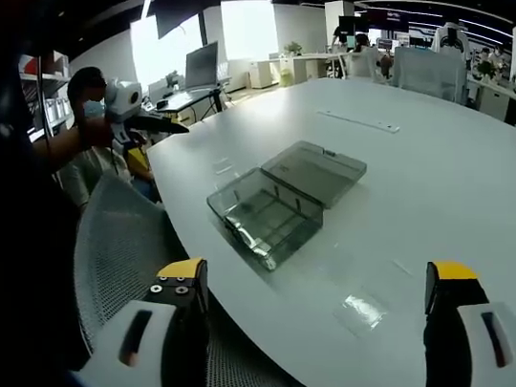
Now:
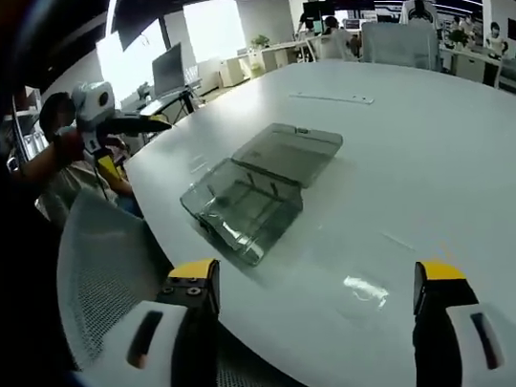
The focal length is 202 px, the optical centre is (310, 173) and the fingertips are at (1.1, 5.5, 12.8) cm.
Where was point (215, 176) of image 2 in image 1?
[242, 183]
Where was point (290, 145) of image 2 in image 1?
[317, 165]
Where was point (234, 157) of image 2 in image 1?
[263, 167]
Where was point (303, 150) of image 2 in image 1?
[328, 171]
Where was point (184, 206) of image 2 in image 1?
[211, 207]
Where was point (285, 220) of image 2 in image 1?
[305, 234]
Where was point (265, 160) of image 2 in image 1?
[292, 175]
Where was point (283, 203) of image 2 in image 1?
[306, 220]
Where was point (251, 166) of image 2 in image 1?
[279, 180]
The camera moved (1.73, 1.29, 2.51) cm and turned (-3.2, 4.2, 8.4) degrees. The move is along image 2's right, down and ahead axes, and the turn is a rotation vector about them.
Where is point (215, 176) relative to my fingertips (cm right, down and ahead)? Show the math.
Same point in image 1: (242, 183)
Lens distortion: too large to triangulate
Depth ~ 31.5 cm
Right of the camera ~ -16.1 cm
Down from the camera ~ 0.5 cm
Offset = (right, down, depth) - fingertips = (-16.1, 0.5, 31.5) - (1.1, 5.5, 12.8) = (-17.2, -5.0, 18.7) cm
Between the fingers? no
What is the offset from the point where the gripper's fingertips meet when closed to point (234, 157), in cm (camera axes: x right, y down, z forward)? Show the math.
Same point in image 1: (263, 167)
Lens distortion: too large to triangulate
Depth ~ 33.9 cm
Right of the camera ~ -13.4 cm
Down from the camera ~ -2.8 cm
Offset = (right, down, depth) - fingertips = (-13.4, -2.8, 33.9) - (1.1, 5.5, 12.8) = (-14.5, -8.3, 21.1) cm
Between the fingers? no
